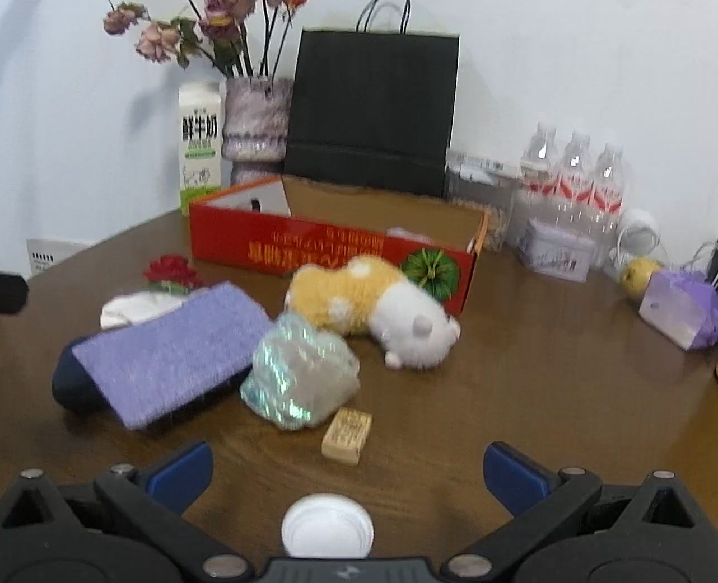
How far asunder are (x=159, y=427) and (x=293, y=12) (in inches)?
20.29

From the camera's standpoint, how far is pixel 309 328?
9.18 inches

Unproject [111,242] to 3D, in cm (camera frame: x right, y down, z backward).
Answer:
(-36.0, -8.3, -53.4)

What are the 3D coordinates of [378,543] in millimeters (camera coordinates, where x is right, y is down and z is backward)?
(10, 120, -174)

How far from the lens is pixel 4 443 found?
0.602 ft

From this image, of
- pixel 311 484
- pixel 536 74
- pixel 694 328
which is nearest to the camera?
pixel 311 484

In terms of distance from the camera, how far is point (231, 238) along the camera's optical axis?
451 mm

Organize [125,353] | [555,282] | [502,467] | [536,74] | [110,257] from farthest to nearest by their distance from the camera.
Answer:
[536,74] > [555,282] > [110,257] > [125,353] > [502,467]

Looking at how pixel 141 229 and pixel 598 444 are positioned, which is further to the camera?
pixel 141 229

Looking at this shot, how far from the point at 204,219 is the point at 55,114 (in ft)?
2.86

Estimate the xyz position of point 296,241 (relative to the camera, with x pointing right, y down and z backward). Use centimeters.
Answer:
(-6.4, -5.2, -42.5)

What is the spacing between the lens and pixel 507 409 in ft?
0.91

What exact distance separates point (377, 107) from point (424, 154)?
0.10 m

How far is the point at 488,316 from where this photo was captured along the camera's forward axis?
41.7 centimetres

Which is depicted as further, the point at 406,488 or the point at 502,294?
the point at 502,294

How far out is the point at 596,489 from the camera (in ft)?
0.24

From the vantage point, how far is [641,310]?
474mm

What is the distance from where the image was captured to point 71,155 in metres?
0.88

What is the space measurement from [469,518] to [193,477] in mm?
152

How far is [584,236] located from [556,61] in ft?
1.01

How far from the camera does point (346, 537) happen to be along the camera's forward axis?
0.525 ft

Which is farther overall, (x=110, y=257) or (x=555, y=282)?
(x=555, y=282)

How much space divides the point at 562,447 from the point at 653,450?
3.50 inches
